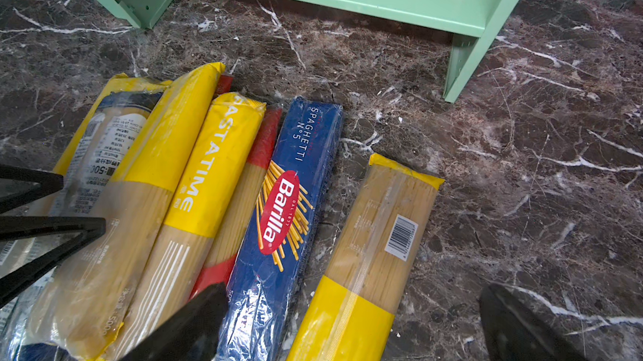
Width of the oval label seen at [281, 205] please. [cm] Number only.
3
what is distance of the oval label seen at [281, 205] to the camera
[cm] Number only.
26
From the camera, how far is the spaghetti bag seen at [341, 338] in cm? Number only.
23
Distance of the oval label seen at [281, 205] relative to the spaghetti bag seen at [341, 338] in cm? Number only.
13
